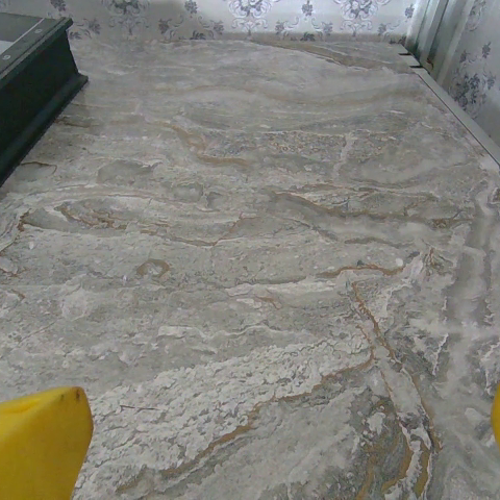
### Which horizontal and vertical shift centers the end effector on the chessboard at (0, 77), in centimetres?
Move the gripper 15.5 centimeters left and 6.4 centimeters up.

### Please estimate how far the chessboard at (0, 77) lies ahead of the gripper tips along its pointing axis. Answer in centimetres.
The chessboard at (0, 77): 16.6 centimeters.

